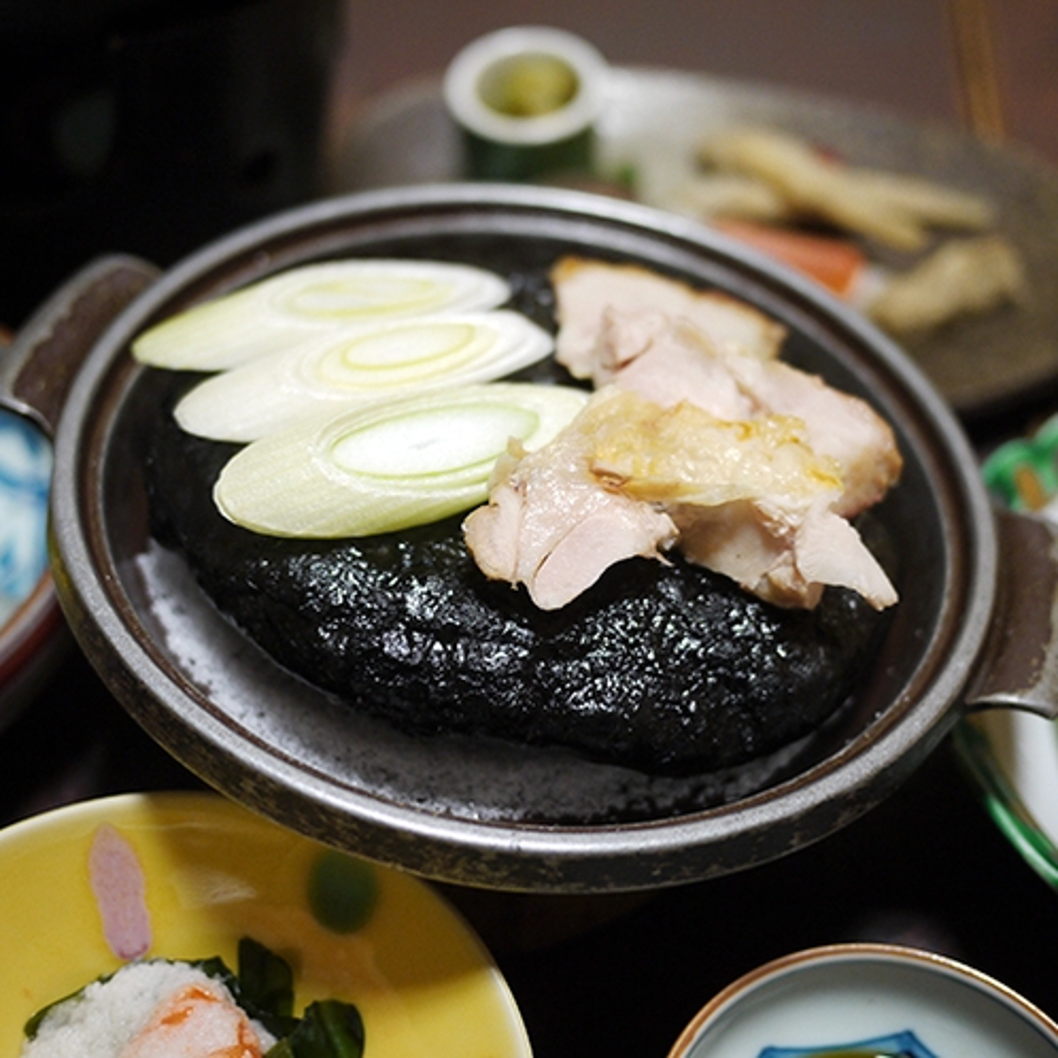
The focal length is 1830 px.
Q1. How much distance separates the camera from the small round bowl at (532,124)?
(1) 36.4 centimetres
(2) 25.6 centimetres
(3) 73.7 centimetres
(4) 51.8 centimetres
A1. 4

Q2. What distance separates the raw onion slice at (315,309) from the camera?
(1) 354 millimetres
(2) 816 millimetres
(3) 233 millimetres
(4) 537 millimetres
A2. 1

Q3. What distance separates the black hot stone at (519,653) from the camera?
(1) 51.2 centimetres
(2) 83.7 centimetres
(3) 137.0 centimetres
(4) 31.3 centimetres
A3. 4

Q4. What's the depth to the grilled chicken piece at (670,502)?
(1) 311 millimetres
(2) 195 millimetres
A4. 1

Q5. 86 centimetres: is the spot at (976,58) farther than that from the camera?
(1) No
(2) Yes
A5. 1

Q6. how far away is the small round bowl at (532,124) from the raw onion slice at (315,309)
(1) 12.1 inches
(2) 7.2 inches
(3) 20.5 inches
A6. 2

